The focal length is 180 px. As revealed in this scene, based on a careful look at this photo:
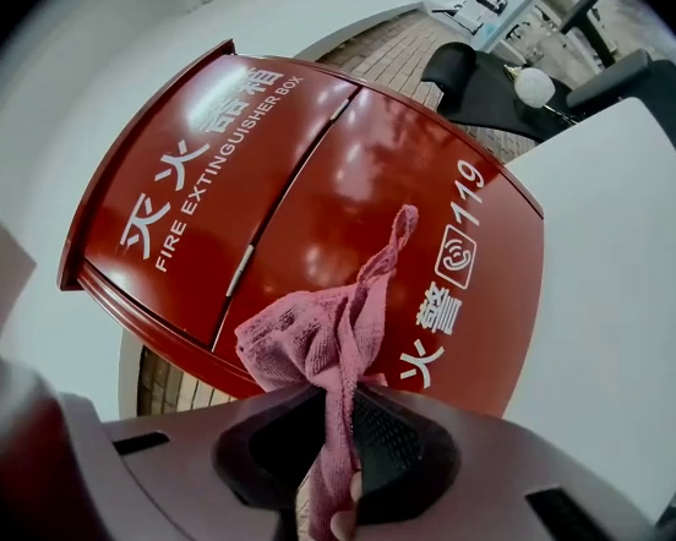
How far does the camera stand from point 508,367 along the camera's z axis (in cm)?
13.0

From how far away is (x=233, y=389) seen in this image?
97 mm

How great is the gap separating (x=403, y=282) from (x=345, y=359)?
0.065 meters

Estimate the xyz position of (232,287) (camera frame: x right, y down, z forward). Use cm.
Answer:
(-6.7, 1.0, 10.8)

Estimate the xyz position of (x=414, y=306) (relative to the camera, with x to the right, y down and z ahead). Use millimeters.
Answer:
(54, 25, 123)

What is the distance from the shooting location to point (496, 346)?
13.0cm

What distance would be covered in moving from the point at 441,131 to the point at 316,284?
20.3 centimetres

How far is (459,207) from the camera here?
14.2cm

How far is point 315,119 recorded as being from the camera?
13.6cm

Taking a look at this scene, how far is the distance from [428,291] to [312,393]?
0.102 metres

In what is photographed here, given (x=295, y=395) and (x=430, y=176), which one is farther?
(x=430, y=176)

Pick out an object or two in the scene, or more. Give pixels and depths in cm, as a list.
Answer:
- cloth (322, 338): 9.9 cm

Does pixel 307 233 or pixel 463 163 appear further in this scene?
pixel 463 163

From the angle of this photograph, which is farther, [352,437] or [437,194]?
[437,194]

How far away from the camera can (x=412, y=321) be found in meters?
0.121

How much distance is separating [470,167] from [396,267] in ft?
0.482

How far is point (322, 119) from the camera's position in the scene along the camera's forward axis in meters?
0.137

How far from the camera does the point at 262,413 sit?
0.060 meters
